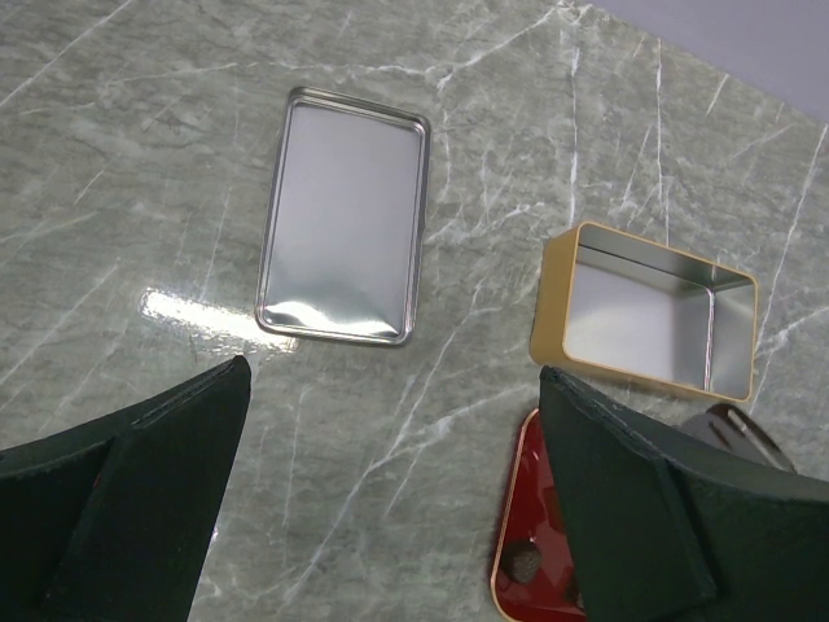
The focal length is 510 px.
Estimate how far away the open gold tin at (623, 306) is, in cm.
46.7
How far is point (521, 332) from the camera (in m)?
0.432
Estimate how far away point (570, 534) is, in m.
0.119
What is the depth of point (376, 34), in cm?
43.2
